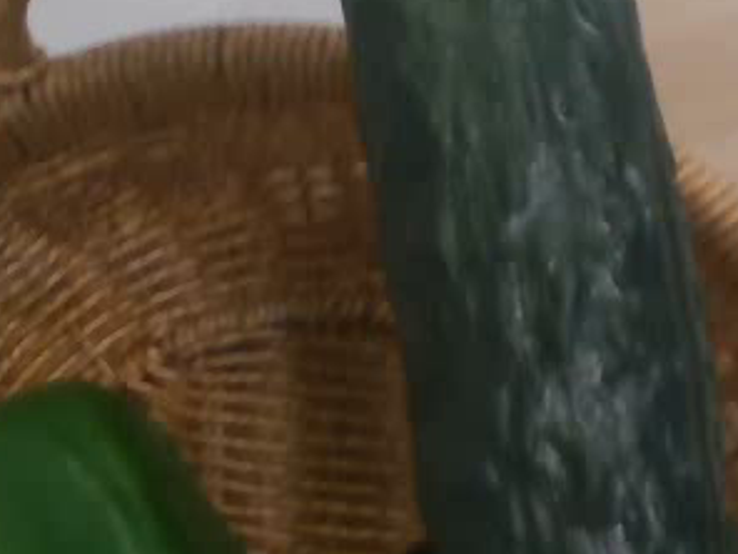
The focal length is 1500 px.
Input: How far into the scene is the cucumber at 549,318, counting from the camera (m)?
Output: 0.147 m
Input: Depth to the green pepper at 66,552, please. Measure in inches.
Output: 11.0 in
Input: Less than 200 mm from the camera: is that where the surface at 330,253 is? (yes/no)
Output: No
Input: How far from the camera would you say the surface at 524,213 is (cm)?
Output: 14.8 cm
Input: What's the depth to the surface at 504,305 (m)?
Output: 0.147 m
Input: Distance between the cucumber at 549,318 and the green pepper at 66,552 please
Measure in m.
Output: 0.160 m
